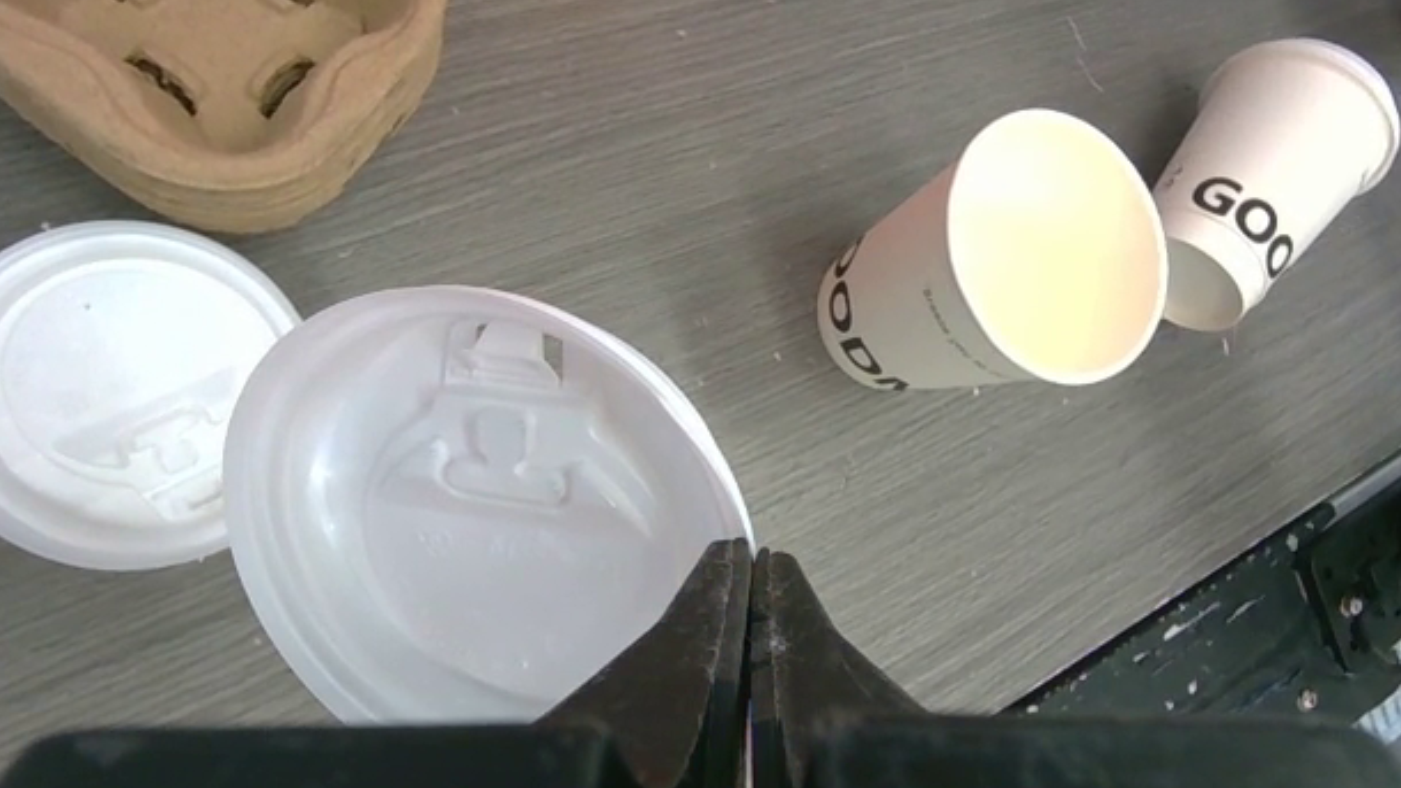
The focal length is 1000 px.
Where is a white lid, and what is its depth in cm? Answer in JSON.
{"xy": [102, 334], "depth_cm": 26.4}
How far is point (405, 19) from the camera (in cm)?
25.8
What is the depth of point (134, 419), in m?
0.268
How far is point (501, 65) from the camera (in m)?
0.354
